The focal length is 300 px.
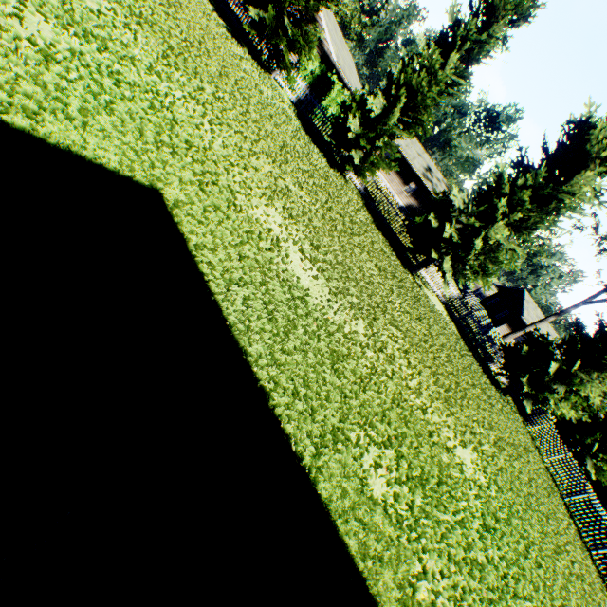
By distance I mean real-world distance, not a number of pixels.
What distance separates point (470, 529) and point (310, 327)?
16.5ft

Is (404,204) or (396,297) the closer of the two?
(396,297)

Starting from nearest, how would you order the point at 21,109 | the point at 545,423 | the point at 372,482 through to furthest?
the point at 21,109, the point at 372,482, the point at 545,423

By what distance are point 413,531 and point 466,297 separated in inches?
1697

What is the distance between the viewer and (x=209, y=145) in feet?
20.6

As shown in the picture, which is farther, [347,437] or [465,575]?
[465,575]

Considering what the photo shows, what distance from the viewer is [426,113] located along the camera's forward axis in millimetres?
14711

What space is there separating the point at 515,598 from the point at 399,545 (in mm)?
3833

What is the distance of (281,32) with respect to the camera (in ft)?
50.2

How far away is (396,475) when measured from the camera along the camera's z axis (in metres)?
4.79

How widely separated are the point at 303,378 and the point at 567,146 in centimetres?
1724

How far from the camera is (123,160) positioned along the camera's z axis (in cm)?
387

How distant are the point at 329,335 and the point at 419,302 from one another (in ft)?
32.8

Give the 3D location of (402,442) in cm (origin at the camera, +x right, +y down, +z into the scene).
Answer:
(181, 253, 553)

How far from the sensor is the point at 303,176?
10.4 metres

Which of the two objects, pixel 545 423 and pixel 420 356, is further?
pixel 545 423

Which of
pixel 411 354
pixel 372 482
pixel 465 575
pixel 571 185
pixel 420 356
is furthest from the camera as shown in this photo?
pixel 571 185

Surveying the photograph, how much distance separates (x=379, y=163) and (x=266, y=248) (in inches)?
539

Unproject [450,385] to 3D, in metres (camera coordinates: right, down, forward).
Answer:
(4.90, 2.73, 10.09)

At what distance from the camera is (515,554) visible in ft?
21.6

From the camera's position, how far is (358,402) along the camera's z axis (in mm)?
5160

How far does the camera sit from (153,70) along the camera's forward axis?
6102 mm

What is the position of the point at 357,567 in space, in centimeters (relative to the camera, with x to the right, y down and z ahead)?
(57, 280, 321)
